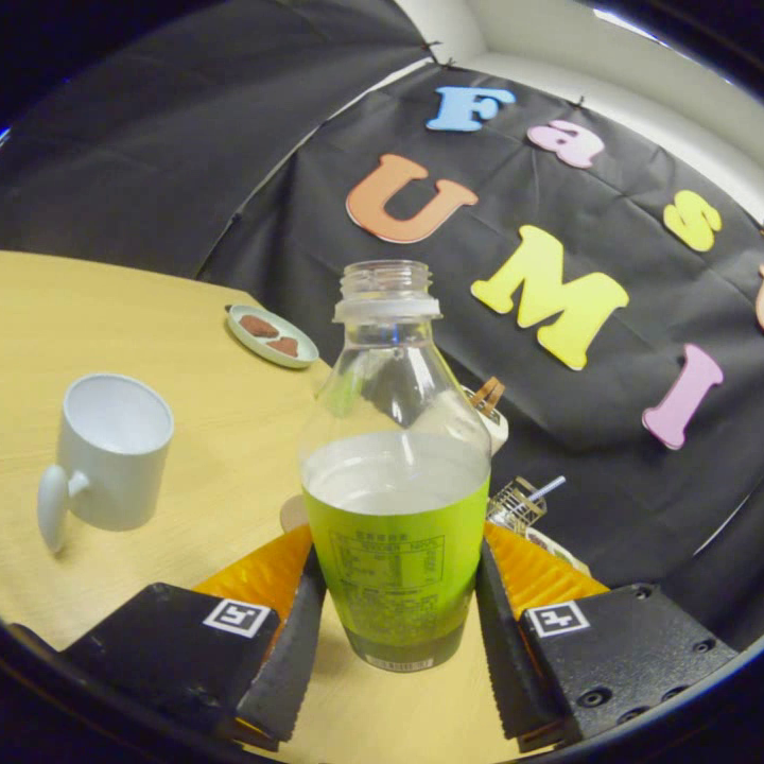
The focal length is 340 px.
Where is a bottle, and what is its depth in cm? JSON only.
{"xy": [397, 436], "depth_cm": 9.6}
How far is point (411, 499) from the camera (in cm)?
9.0
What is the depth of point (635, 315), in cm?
69.1
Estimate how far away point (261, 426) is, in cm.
43.7
